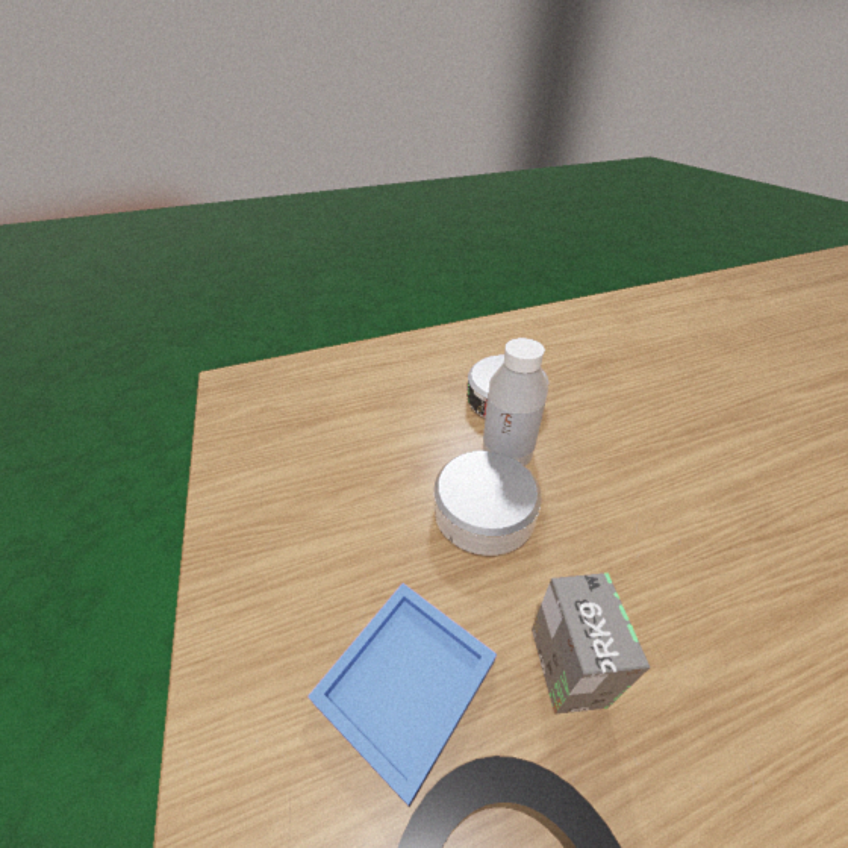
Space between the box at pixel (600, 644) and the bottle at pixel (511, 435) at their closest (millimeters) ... 142
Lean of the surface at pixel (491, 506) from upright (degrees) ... 90
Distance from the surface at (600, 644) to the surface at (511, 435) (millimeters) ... 182
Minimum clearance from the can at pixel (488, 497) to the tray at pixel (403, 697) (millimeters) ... 52
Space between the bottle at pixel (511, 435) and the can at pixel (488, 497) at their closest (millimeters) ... 12
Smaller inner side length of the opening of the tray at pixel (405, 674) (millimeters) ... 63
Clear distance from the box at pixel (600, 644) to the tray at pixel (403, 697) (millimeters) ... 29
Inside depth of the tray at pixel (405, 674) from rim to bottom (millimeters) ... 8
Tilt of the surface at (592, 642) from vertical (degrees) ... 90
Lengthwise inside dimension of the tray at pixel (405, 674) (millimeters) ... 73
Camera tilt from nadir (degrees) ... 48
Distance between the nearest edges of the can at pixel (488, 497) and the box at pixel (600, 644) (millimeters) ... 55
